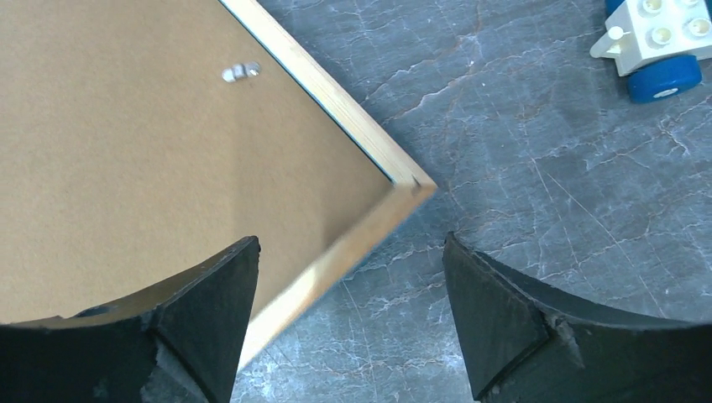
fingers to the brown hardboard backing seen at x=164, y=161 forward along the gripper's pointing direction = 7.8 cm
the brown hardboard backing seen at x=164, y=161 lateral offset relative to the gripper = left: 11.5 cm
